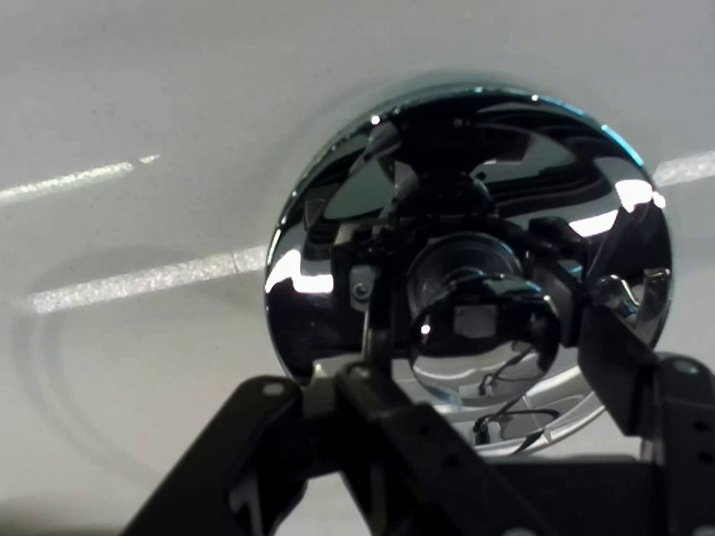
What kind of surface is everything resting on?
A plain, pale grey surface
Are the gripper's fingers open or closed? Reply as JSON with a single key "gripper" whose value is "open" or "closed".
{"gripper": "open"}
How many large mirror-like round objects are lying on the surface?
Just one
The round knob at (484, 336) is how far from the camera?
6.2 inches
